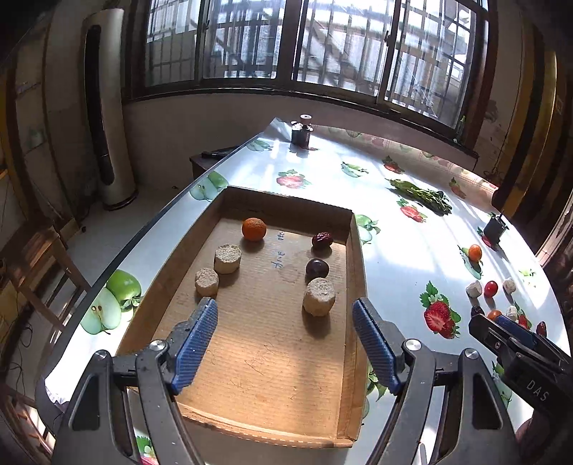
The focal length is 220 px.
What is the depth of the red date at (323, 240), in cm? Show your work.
Real span ≈ 3.0 cm
Opposite edges: (311, 243), (333, 239)
Span in the image = √((333 - 311)² + (243 - 239)²) = 22 px
Depth = focal length · real span / span in the image = 220 · 3.0 / 22 = 30.0 cm
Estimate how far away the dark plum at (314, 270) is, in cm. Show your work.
Real span ≈ 2.8 cm
Opposite edges: (305, 270), (329, 270)
Span in the image = 329 - 305 = 24 px
Depth = focal length · real span / span in the image = 220 · 2.8 / 24 = 25.7 cm
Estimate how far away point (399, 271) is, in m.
0.284
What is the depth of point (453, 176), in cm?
57.2
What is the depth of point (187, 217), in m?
0.299
